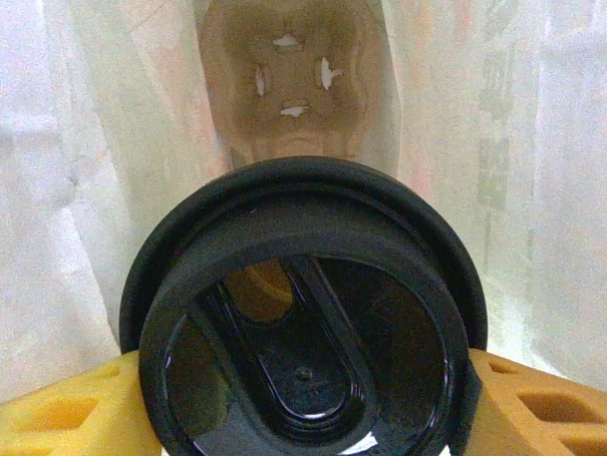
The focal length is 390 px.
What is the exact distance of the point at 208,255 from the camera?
7.9 cm

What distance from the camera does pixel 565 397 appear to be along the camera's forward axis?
0.232ft

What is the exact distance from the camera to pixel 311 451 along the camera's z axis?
0.294ft

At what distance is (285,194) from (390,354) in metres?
0.042

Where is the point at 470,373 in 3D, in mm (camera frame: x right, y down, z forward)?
(35, 30, 81)

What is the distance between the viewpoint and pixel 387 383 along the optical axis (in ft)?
0.284

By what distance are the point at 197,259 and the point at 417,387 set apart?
5.5 centimetres

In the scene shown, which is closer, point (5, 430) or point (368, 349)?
point (5, 430)

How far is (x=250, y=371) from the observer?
0.289 feet

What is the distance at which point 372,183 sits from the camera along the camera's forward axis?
89 mm

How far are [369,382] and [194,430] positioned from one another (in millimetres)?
42

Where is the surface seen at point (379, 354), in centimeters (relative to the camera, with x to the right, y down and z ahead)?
(1.6, 2.7, 8.5)

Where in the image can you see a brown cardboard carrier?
[290,72]

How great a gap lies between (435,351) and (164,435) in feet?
0.205

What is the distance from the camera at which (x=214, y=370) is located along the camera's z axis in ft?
0.280

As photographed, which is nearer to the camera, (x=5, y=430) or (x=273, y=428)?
(x=5, y=430)

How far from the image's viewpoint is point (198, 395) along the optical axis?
0.087 m
